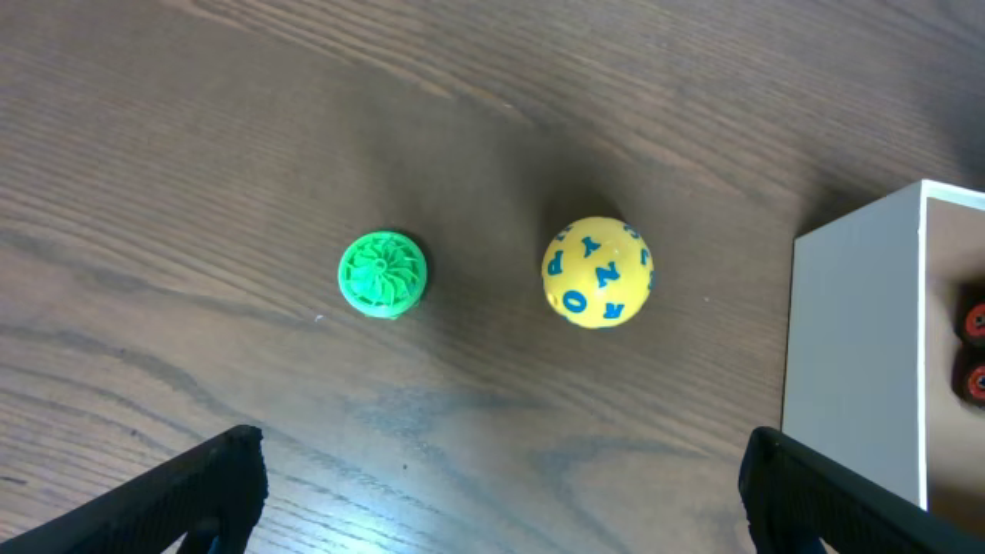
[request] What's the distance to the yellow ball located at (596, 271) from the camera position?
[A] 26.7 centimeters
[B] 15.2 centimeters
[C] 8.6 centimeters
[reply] A
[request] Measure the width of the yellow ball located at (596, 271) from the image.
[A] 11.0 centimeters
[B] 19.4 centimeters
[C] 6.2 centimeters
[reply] C
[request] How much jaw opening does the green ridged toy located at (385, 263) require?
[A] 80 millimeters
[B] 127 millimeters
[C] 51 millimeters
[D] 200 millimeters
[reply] C
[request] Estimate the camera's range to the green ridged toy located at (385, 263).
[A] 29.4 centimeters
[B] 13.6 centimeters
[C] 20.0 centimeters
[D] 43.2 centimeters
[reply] A
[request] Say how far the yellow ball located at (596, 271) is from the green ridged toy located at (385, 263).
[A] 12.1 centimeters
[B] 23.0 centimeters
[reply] A
